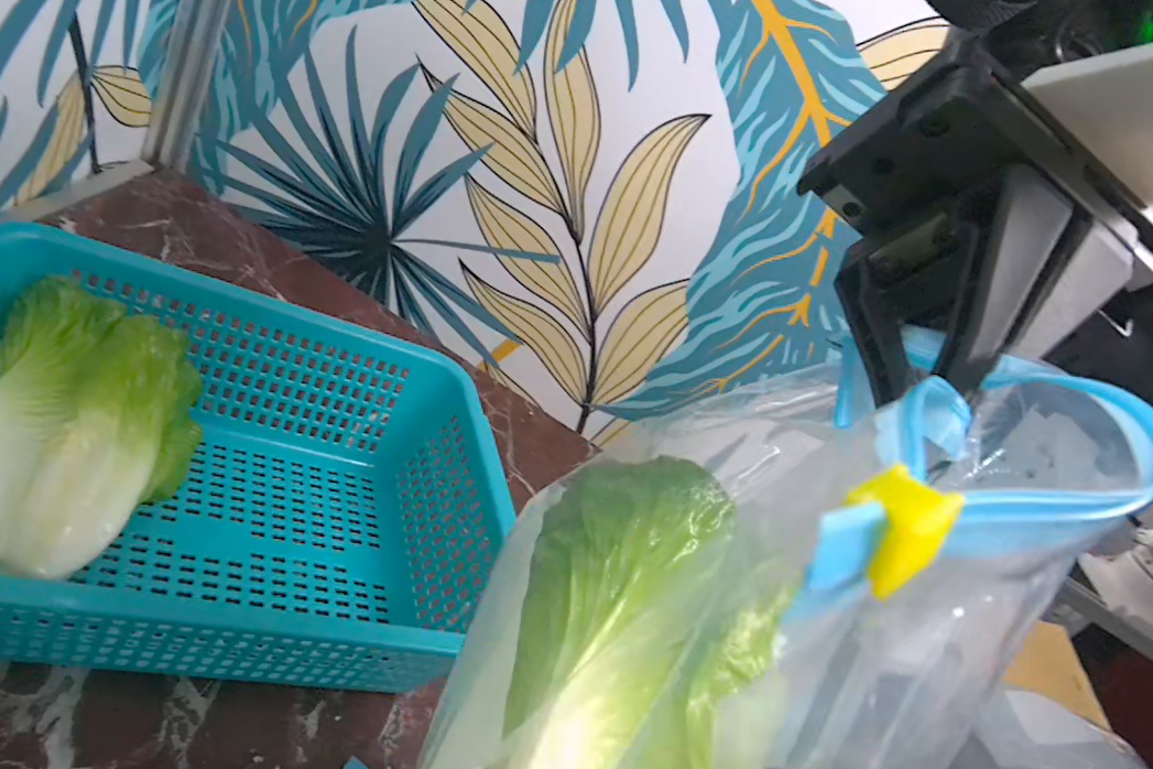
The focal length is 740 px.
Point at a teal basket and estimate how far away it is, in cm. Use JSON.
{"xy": [308, 571], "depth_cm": 52.6}
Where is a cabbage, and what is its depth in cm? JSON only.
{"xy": [80, 443], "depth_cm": 40.4}
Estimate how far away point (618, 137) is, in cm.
74.6
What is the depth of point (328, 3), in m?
0.759
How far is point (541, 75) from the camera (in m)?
0.737
